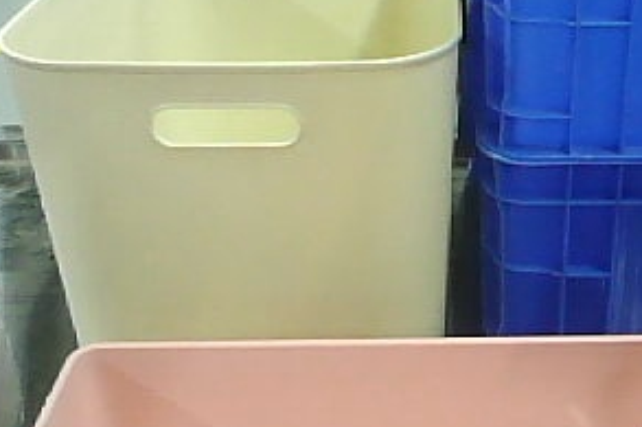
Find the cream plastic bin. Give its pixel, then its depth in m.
(242, 121), 0.948 m
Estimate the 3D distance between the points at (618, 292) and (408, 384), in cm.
15.7
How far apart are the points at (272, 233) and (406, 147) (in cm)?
9.1
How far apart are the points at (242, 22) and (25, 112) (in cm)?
34.1
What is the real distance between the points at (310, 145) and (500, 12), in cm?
12.8
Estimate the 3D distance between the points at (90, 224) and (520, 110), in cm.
24.8
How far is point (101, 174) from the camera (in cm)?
58.3
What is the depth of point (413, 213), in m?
0.609
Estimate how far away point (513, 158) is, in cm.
61.0
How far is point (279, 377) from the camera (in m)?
0.563
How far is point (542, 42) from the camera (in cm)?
58.5
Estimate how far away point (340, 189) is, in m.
0.591
